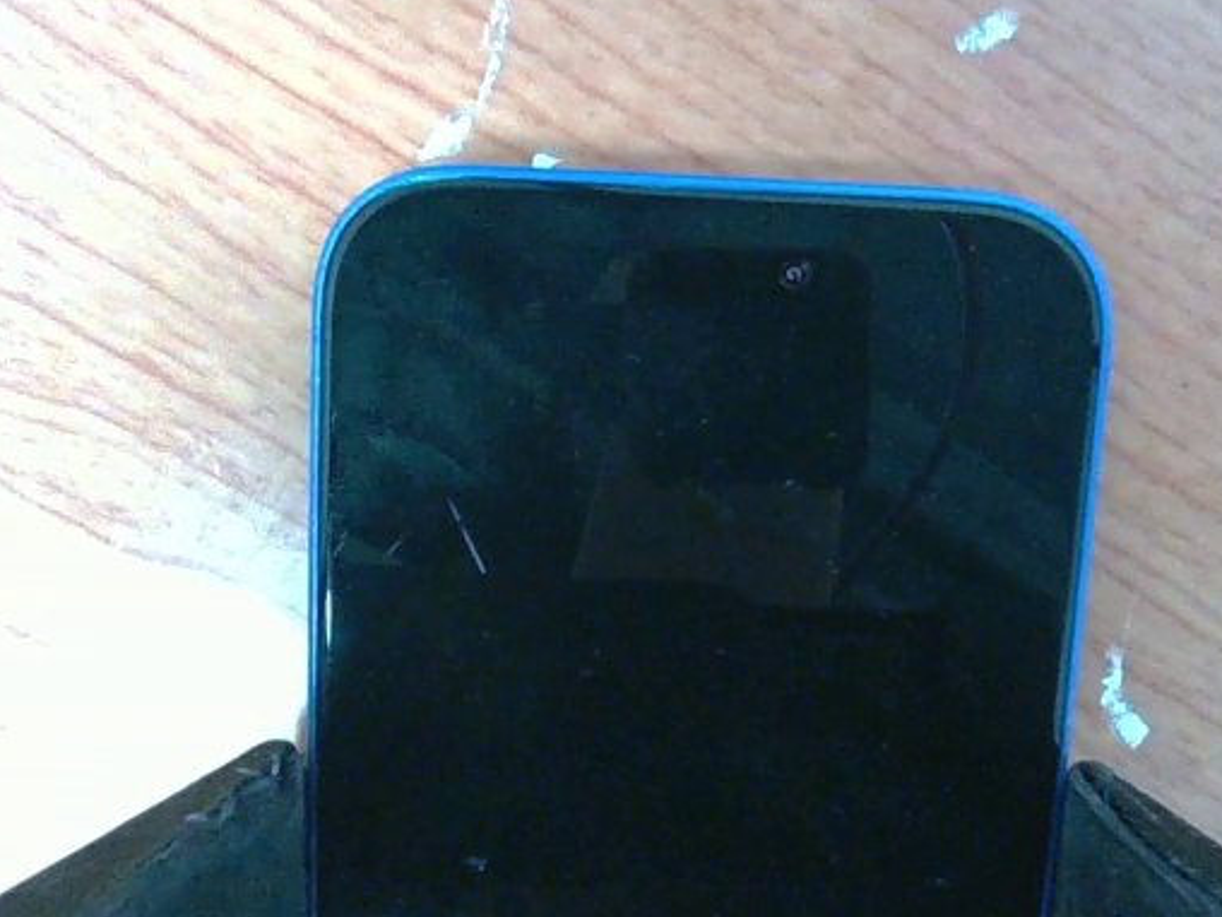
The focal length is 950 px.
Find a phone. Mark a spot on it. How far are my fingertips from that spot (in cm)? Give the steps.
Where the fingertips would meet: at (684, 790), depth: about 9.6 cm
Phone: at (706, 472), depth: about 8.7 cm
Ahead = object depth - fingertip depth = 8.7 - 9.6 = -0.9 cm
Right of the fingertips: about 0.2 cm
Down from the fingertips: about -3.2 cm
Total distance = sqrt(ahead^2 + right^2 + down^2) = sqrt((-0.9)^2 + 0.2^2 + (-3.2)^2) = 3.3 cm
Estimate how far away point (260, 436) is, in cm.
9.4
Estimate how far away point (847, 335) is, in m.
0.086
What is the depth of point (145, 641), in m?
0.096
